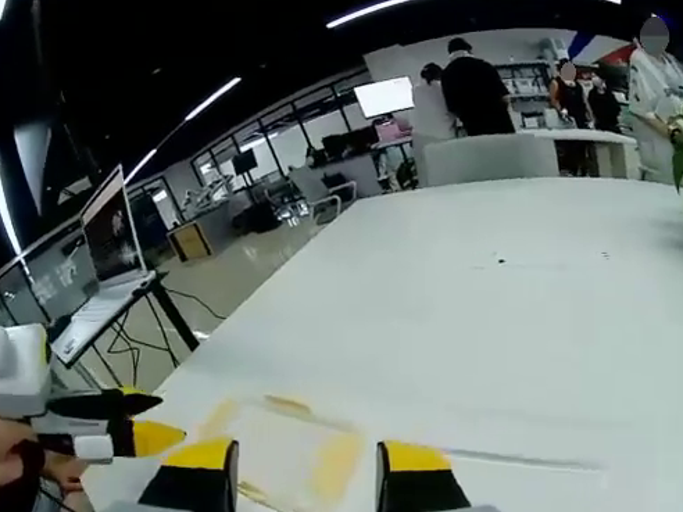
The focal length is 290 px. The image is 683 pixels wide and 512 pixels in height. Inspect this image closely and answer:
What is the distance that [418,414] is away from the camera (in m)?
0.234

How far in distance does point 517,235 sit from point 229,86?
14.479 feet

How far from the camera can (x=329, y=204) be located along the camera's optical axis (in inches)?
97.37

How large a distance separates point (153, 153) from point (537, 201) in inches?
217.23

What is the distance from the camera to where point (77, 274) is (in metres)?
3.384

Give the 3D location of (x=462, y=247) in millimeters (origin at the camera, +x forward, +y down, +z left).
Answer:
(498, -20, -220)

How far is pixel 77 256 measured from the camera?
11.306 ft

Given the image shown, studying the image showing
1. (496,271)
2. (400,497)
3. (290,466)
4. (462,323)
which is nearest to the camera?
(400,497)

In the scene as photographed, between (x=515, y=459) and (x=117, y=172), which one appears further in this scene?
(x=117, y=172)

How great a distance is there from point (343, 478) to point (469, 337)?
0.662ft

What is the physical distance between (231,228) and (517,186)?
4.325 metres

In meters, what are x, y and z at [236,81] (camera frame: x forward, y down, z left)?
(3.553, -2.646, 1.407)

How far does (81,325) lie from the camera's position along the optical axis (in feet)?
1.413

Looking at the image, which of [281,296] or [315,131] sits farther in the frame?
[315,131]

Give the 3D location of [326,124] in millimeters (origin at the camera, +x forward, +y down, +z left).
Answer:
(4592, -2241, 184)

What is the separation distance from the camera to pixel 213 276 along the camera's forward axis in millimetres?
3098

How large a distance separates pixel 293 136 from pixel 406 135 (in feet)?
8.779

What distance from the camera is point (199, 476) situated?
60mm

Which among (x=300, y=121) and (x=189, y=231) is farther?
(x=300, y=121)

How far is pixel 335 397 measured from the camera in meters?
0.284

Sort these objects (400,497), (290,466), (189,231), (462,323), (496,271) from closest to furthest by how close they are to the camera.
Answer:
(400,497) < (290,466) < (462,323) < (496,271) < (189,231)

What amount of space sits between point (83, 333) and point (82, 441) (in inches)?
15.95

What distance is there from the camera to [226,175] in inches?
186.55
